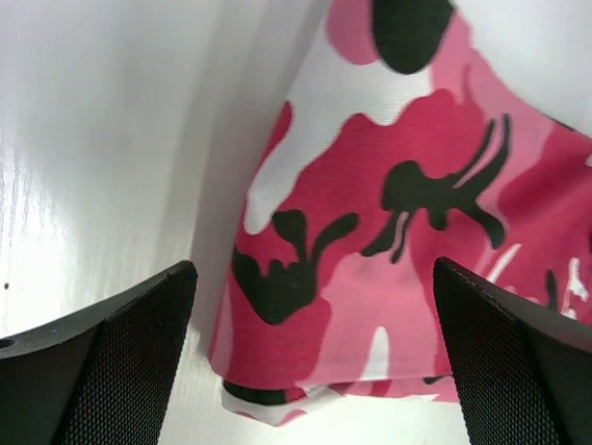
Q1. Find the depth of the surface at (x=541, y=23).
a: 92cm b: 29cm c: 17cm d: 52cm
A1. b: 29cm

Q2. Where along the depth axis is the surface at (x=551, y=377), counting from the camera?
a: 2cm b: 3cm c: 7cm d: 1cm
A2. c: 7cm

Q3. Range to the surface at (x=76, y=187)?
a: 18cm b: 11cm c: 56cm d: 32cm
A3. a: 18cm

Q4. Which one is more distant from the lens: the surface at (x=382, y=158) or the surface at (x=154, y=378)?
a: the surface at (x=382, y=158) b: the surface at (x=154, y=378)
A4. a: the surface at (x=382, y=158)

